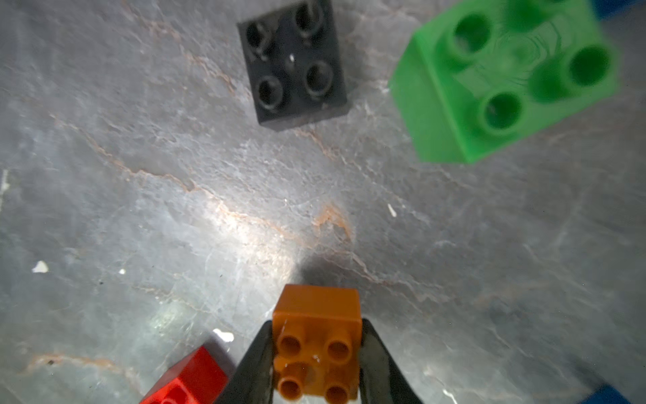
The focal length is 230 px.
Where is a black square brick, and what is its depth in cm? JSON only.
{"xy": [293, 66], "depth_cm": 7.3}
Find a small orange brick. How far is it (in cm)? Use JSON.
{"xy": [316, 342], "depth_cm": 8.0}
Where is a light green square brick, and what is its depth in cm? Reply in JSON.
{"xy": [503, 80], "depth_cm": 4.9}
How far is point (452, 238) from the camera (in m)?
0.094
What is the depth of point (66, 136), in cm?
11.4
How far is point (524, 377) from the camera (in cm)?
9.9
